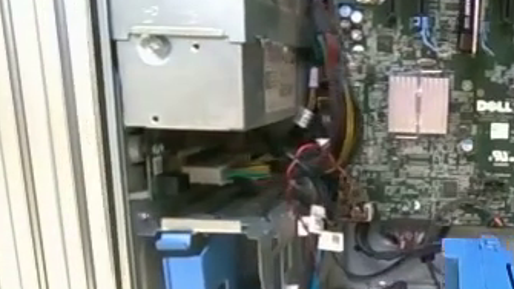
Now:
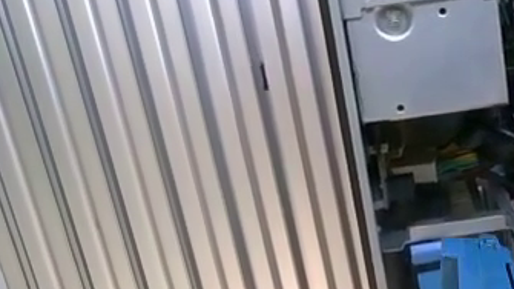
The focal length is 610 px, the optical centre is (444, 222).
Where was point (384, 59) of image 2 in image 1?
[144, 77]
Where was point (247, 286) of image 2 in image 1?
[83, 250]
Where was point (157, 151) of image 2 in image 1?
[17, 116]
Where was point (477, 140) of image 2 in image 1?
[269, 155]
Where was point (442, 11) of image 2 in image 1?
[195, 47]
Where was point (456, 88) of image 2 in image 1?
[202, 111]
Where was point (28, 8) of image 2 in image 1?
out of view
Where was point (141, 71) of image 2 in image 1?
[12, 43]
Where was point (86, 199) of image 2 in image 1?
out of view
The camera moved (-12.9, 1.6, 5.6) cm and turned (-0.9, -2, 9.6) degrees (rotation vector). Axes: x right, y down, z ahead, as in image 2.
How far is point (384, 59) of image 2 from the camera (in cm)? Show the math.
In image 1: (144, 77)
Lens distortion: small
Corrected for the turn = (144, 77) rotated by (0.9, 2, -9.6) degrees = (149, 119)
Disparity in x = 149 − 384 = -235 px
Pixels from centre = 149 − 444 = -295 px
Depth = (focal length × move right − pixels from centre × move ahead) / disparity = (610 × (-12.9) − (-295) × 5.6) / (-235) = (-7869 − (-1652)) / (-235) = -6217 / (-235) = 26.5 cm
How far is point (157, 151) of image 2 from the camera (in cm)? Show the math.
In image 1: (17, 116)
Lens distortion: too large to triangulate
Depth by eye ≈ 44.2 cm
